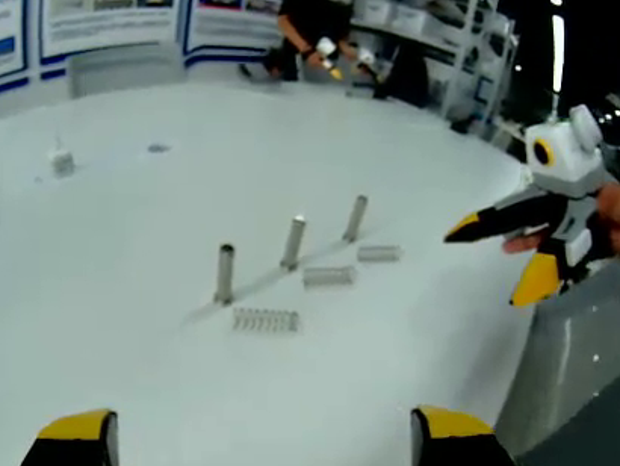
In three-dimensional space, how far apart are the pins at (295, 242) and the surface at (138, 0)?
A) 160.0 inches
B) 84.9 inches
B) 84.9 inches
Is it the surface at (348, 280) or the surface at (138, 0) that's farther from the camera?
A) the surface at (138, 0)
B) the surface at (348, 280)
A) the surface at (138, 0)
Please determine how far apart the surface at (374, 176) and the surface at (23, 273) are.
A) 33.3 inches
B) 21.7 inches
B) 21.7 inches
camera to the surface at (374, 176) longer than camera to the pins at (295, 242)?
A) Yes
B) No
A) Yes
